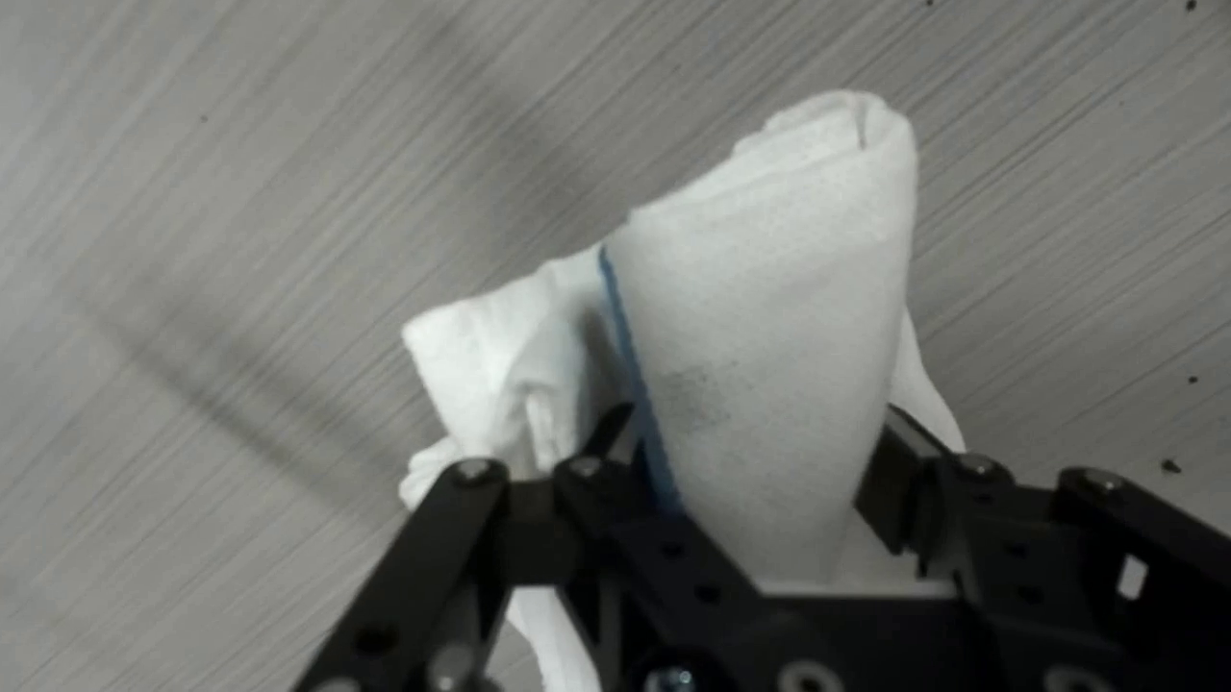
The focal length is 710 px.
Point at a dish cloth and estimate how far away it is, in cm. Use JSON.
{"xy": [724, 318], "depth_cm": 12.9}
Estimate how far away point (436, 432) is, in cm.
17.5
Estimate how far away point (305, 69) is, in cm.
13.9
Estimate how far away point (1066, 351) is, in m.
0.17
